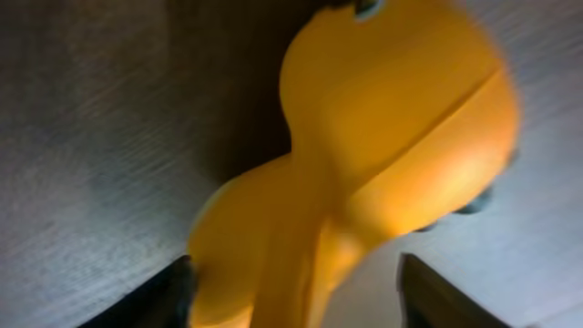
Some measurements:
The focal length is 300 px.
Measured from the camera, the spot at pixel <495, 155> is 7 cm away.
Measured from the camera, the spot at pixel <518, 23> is 12 cm away.
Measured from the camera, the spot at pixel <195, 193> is 14 cm away.
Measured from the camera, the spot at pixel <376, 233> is 8 cm away.
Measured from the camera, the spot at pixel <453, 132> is 7 cm away.
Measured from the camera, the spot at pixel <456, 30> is 7 cm away.
